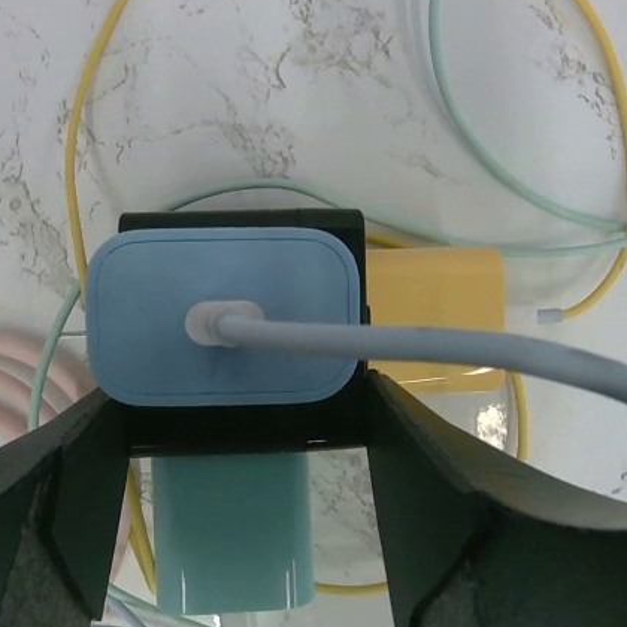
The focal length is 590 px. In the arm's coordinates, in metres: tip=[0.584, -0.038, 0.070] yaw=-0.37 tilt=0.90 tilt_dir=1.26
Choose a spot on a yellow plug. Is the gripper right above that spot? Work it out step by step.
Yellow plug: pixel (417, 285)
Going straight down, the gripper lands at: (248, 390)
Offset right in the image ≈ 0.046 m
Offset up in the image ≈ 0.028 m
Image right, in the arm's axes = (cos(yaw), sin(yaw)) = (cos(-0.37), sin(-0.37)) = (0.932, -0.362)
Image up, in the arm's axes = (-sin(yaw), cos(yaw)) = (0.362, 0.932)
Move = offset right × image right + offset up × image up = 0.046 × (0.932, -0.362) + 0.028 × (0.362, 0.932) = (0.053, 0.009) m
New position = tip + move = (0.584, -0.038) + (0.053, 0.009) = (0.637, -0.029) m
Length of the move = √(0.053² + 0.009²) = 0.054 m
Lined up (within 0.02 m)? 0.054 ≥ 0.02, so no
